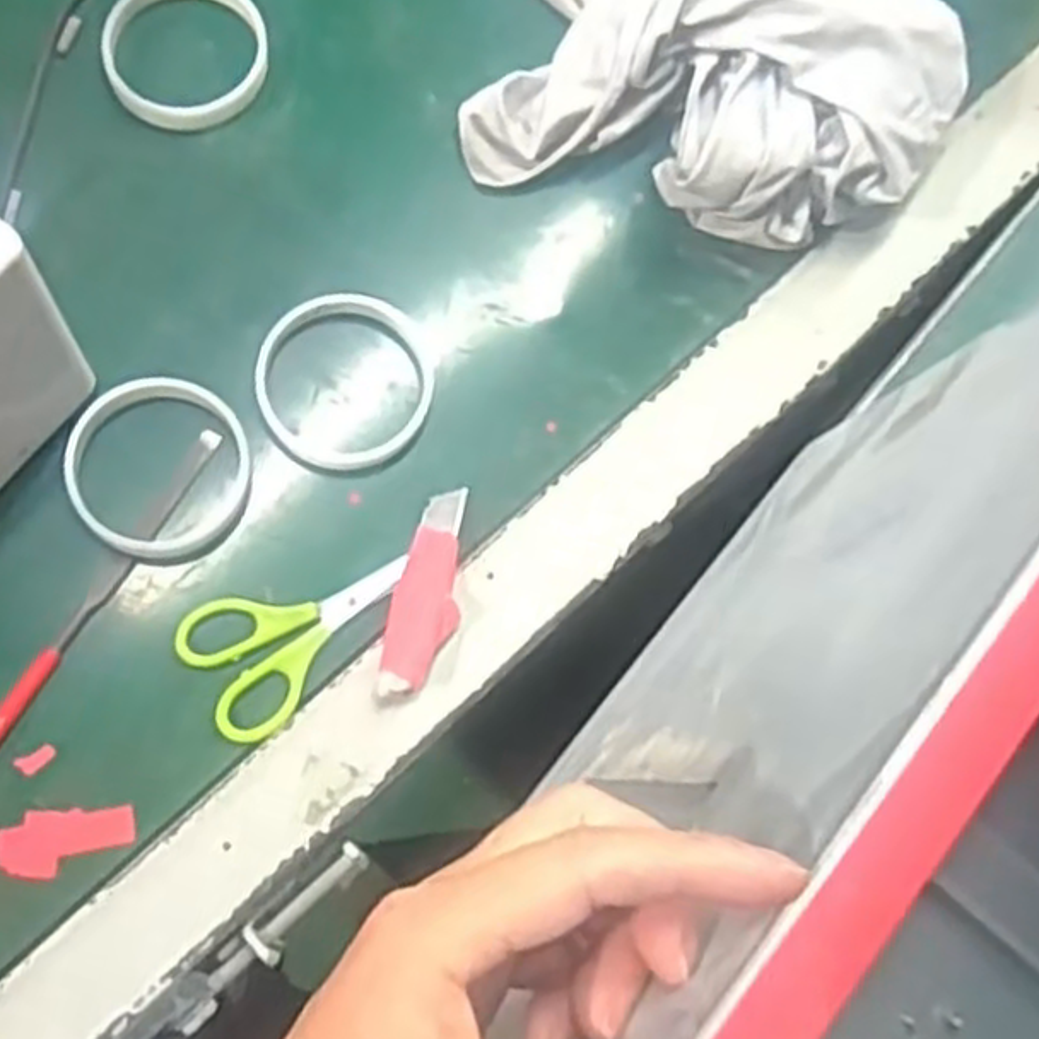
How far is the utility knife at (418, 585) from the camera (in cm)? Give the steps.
Opposite edges: (453, 490), (403, 698)
Physical size across the line of sight ≈ 9.7 cm
Size in the image = √((453 − 403)² + (698 − 490)²) = 214 px
Focal length ≈ 1190 px
Distance from the camera = focal length × physical size / size in the image = 1190 × 9.7 / 214 = 53.9 cm
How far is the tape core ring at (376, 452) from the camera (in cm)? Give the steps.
Opposite edges: (253, 383), (435, 383)
Physical size across the line of sight ≈ 8.7 cm
Size in the image = 435 − 253 = 182 px
Distance from the camera = focal length × physical size / size in the image = 1190 × 8.7 / 182 = 56.9 cm
